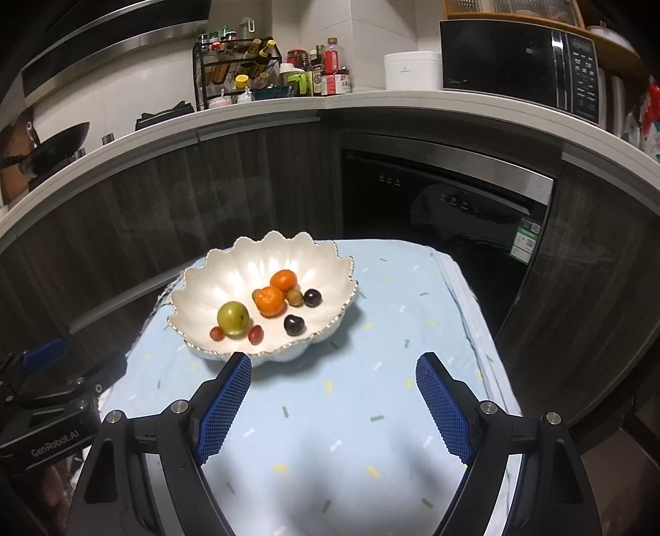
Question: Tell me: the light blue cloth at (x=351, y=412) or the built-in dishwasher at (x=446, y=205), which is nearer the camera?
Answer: light blue cloth

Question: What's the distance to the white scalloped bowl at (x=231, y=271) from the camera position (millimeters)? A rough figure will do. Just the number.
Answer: 439

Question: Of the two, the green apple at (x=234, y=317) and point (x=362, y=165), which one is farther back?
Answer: point (x=362, y=165)

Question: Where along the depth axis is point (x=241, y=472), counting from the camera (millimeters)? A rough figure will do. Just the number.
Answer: 198

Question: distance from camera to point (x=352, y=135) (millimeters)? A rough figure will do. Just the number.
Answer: 621

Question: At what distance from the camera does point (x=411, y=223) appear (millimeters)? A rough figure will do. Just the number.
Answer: 608

